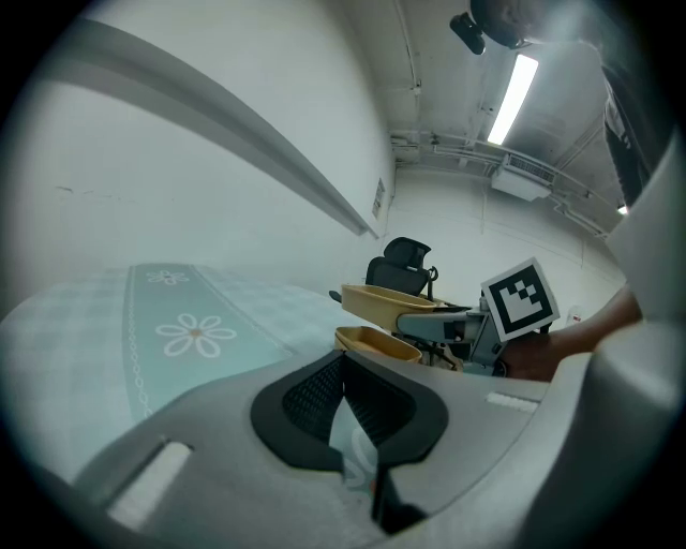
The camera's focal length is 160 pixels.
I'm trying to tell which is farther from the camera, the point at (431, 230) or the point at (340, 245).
It's the point at (431, 230).
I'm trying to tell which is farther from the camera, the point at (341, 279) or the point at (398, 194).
It's the point at (398, 194).
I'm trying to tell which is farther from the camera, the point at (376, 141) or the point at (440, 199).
It's the point at (440, 199).
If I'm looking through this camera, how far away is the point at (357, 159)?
I'd say 1.45 m.
